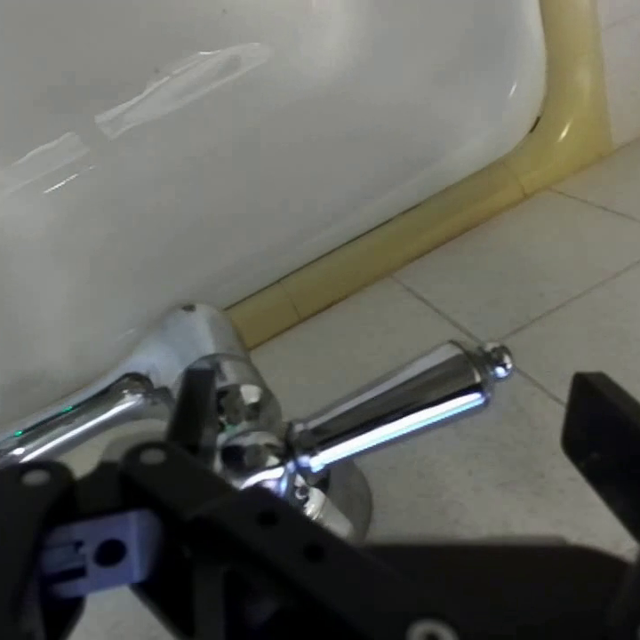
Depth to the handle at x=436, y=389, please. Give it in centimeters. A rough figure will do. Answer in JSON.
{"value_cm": 17}

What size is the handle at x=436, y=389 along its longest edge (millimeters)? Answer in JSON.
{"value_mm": 63}

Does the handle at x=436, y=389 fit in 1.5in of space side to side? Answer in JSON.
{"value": true}

